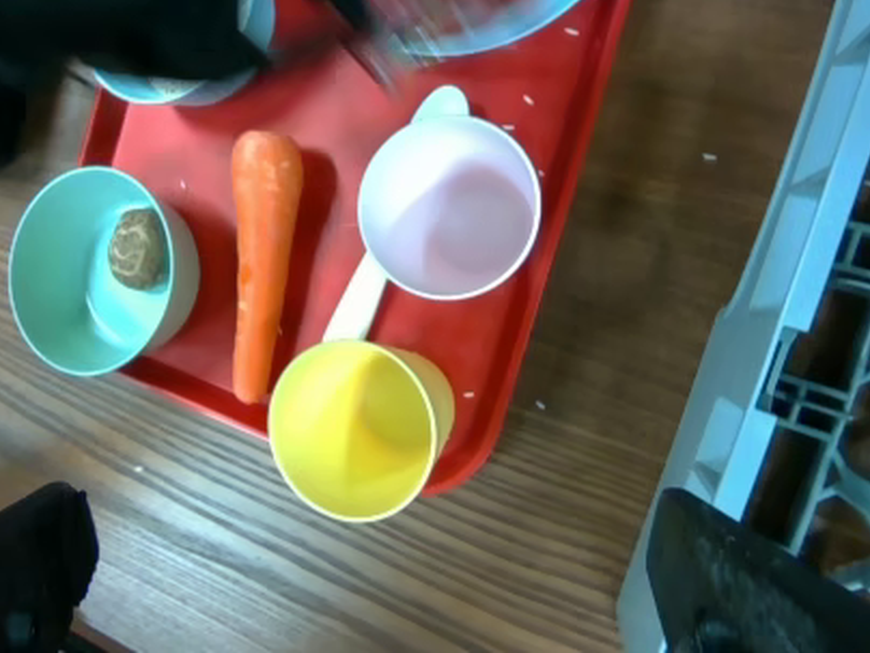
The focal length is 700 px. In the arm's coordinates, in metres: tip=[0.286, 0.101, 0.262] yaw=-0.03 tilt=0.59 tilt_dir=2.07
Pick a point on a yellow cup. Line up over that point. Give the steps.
Yellow cup: at (362, 408)
Spot straight below the gripper: (538, 374)
Gap right in the image ~ -0.087 m
Gap up in the image ~ -0.020 m
Image right, in the arm's axes = (cos(yaw), sin(yaw)) = (cos(-0.03), sin(-0.03)) = (1.000, -0.030)
Image up, in the arm's axes = (-sin(yaw), cos(yaw)) = (0.030, 1.000)
Move = gap right * image right + gap up * image up = -0.087 * (1.000, -0.030) + (-0.020) * (0.030, 1.000) = (-0.088, -0.017) m
Goal = tip + move = (0.286, 0.101) + (-0.088, -0.017) = (0.198, 0.084) m
Length of the move = sqrt((-0.088)**2 + (-0.017)**2) = 0.090 m
Lined up to begin with (within 0.02 m)? 0.090 >= 0.02, so no
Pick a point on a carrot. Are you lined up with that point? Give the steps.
Carrot: at (268, 164)
Spot straight below the gripper: (538, 374)
Gap right in the image ~ -0.134 m
Gap up in the image ~ 0.107 m
Image right, in the arm's axes = (cos(yaw), sin(yaw)) = (cos(-0.03), sin(-0.03)) = (1.000, -0.030)
Image up, in the arm's axes = (-sin(yaw), cos(yaw)) = (0.030, 1.000)
Move = gap right * image right + gap up * image up = -0.134 * (1.000, -0.030) + 0.107 * (0.030, 1.000) = (-0.131, 0.111) m
Goal = tip + move = (0.286, 0.101) + (-0.131, 0.111) = (0.155, 0.212) m
Length of the move = sqrt((-0.131)**2 + 0.111**2) = 0.172 m
Lined up (within 0.02 m)? 0.172 >= 0.02, so no
